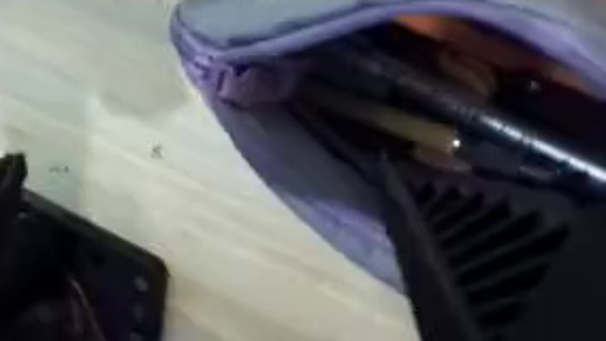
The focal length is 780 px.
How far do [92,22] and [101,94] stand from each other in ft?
0.14

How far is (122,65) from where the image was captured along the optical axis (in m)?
0.41

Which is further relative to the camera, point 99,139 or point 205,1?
point 99,139

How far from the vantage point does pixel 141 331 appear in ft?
1.51

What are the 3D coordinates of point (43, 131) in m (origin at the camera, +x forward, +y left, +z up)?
(0.457, 0.157, 0.023)

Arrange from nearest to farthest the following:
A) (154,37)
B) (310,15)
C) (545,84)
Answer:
(310,15) → (545,84) → (154,37)

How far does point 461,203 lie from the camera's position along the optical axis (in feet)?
0.53

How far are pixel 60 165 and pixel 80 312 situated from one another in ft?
0.30

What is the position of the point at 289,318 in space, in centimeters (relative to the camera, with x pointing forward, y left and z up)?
(42.0, 0.9, -7.7)

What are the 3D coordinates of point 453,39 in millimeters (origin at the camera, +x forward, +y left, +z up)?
(287, -53, 47)

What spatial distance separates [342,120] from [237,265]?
0.14m

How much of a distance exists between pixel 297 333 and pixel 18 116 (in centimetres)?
21.2

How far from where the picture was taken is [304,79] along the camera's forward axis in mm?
306

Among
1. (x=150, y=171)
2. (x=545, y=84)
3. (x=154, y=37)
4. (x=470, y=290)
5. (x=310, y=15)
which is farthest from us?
(x=150, y=171)

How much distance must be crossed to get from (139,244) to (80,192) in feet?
0.16

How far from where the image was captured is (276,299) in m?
0.42

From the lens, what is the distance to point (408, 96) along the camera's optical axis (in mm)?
300

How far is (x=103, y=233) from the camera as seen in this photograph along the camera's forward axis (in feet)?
1.51

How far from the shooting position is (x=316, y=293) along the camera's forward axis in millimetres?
405

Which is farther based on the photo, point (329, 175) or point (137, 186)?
point (137, 186)

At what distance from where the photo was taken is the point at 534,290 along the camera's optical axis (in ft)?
0.44

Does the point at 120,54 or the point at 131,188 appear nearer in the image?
the point at 120,54

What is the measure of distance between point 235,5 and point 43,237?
0.802ft
